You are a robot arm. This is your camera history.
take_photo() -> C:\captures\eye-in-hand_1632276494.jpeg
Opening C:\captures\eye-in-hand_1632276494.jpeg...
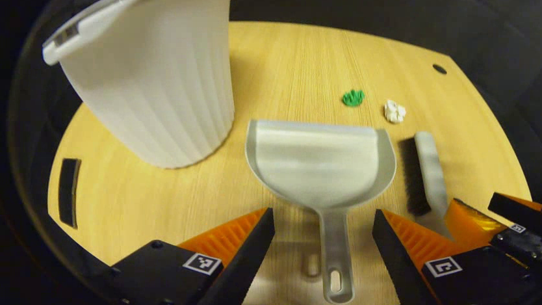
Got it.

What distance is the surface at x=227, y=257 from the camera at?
It's about 9.1 centimetres away.
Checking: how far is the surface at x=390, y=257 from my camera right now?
About 9.3 centimetres from the camera.
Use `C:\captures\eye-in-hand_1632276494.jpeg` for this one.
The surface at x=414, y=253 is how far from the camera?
7.4 centimetres from the camera.
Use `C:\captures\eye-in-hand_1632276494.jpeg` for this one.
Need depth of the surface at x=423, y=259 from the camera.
Looks like 6.8 centimetres.
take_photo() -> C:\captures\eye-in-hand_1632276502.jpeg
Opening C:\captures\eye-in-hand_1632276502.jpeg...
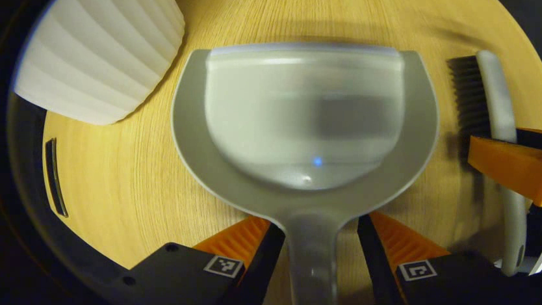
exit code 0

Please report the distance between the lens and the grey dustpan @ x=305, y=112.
15.4 centimetres.
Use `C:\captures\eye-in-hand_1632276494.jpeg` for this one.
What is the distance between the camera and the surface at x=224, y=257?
Its depth is about 9.2 centimetres.
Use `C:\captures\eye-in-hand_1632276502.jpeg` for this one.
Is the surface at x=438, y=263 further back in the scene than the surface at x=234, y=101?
No
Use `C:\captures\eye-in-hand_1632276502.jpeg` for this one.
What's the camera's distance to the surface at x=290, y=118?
Depth: 15.6 centimetres.
